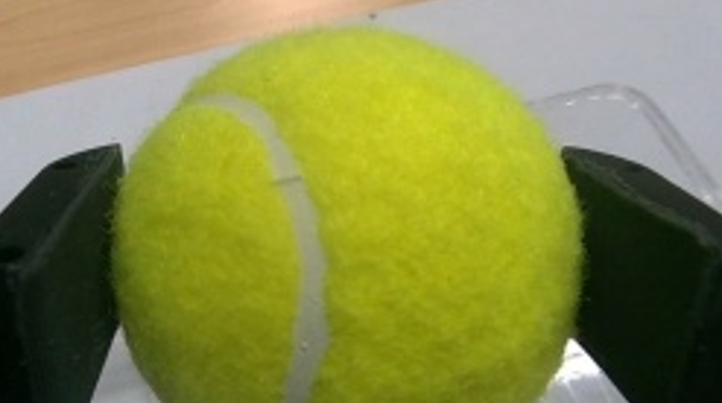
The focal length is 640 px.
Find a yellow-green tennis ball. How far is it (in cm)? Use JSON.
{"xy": [346, 232], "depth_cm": 8.0}
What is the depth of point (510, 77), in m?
0.273
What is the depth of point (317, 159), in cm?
8.2
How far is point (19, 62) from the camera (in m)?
0.324
